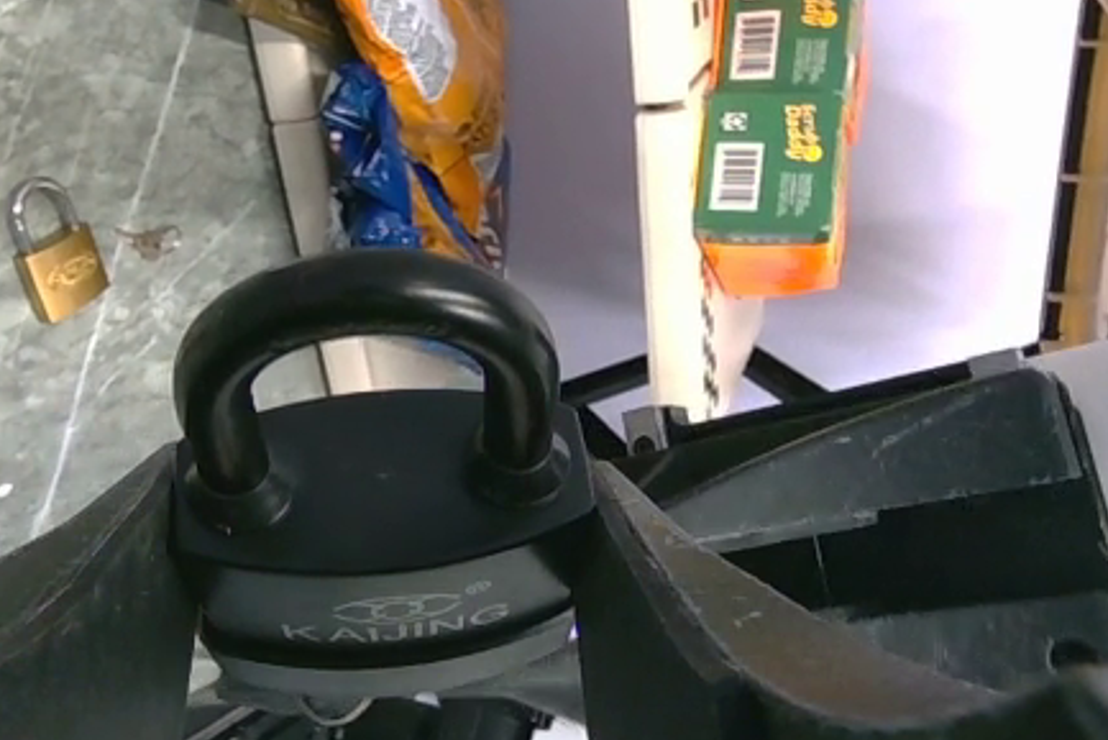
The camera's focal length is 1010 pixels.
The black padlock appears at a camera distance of 11.7 centimetres.
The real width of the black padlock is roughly 5.2 centimetres.
